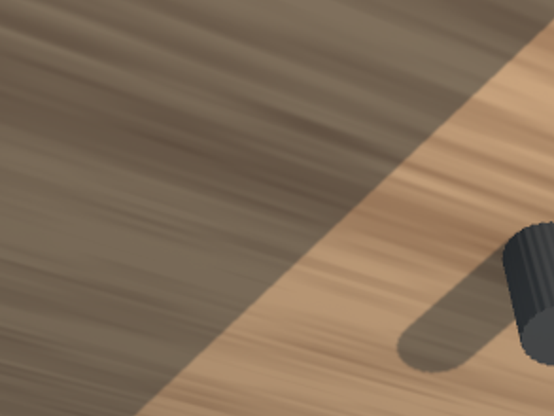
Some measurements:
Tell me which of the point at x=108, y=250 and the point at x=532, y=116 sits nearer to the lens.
The point at x=532, y=116
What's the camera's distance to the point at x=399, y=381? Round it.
24 cm
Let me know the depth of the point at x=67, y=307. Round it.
23 cm
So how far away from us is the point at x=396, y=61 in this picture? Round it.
18 cm
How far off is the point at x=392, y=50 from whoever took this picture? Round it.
18 cm
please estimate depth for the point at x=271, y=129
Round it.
19 cm
